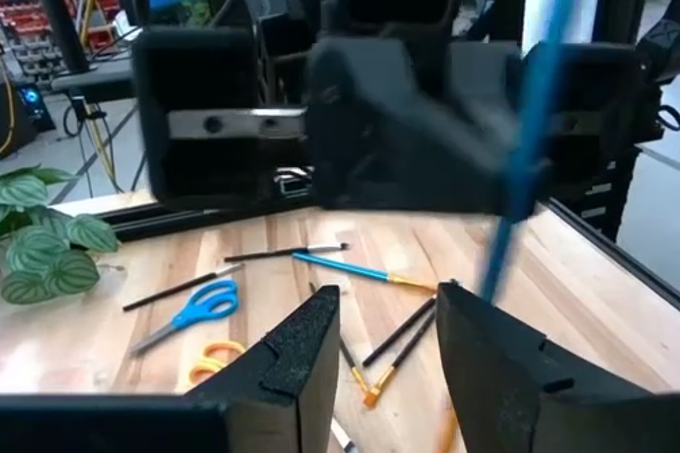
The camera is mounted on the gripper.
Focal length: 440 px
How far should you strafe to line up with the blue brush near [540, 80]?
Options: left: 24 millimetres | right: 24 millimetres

right: 24 millimetres

